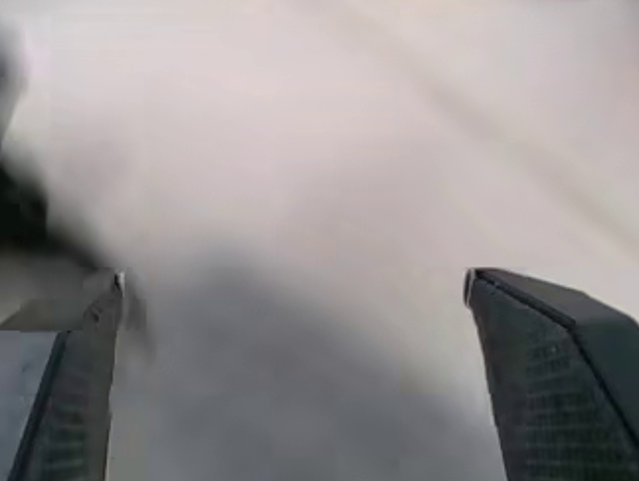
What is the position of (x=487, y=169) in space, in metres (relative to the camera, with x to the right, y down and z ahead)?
(0.084, -0.036, 0.401)

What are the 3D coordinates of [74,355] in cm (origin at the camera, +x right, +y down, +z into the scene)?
(-2.4, 1.1, 7.5)

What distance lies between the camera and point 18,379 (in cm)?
6.8

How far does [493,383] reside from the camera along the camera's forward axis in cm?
9.9

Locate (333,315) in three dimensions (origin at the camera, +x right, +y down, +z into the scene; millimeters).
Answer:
(5, 29, 306)

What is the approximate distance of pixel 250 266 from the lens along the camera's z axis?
1.076 ft

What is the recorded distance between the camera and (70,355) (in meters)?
0.073

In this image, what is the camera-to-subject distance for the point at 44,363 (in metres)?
0.070

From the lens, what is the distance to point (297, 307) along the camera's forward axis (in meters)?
0.309

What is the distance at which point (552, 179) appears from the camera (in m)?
0.394

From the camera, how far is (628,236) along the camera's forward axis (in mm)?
357

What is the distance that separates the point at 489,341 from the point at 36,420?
0.189ft

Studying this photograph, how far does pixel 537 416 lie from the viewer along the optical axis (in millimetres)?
83
